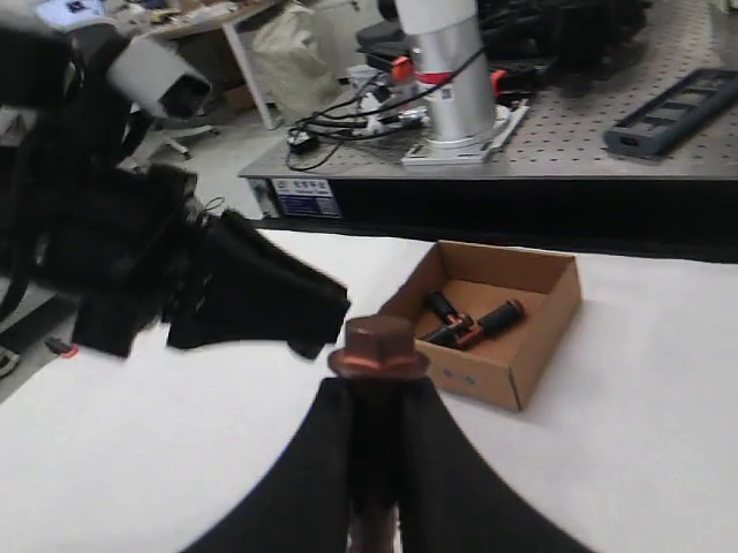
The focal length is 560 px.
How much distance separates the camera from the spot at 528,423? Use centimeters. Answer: 44.4
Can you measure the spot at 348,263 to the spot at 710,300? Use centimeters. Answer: 39.1
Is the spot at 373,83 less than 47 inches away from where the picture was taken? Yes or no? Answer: yes
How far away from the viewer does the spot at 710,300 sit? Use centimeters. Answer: 49.4
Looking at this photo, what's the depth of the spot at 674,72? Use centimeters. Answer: 80.1
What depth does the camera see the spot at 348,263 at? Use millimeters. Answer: 709
